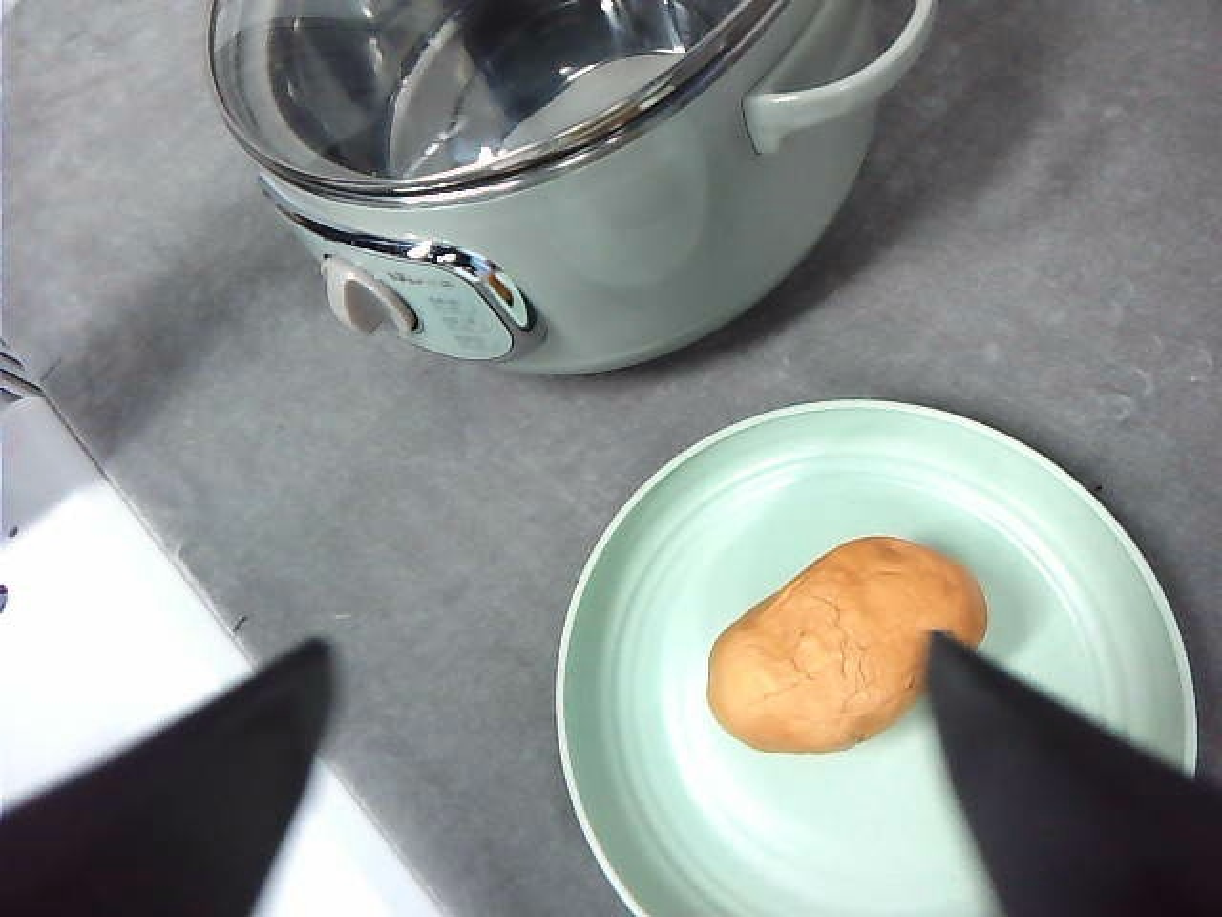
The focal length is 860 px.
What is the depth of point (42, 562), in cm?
43.7
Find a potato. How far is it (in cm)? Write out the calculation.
Position in the image: (816, 669)
Endpoints: (729, 733), (957, 565)
Span in the image = √((957 − 729)² + (733 − 565)²) = 283 px
Real span ≈ 8.7 cm
Distance = focal length × real span / span in the image = 860 × 8.7 / 283 = 26.4 cm
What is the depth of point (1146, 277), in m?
0.329
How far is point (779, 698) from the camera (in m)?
0.259
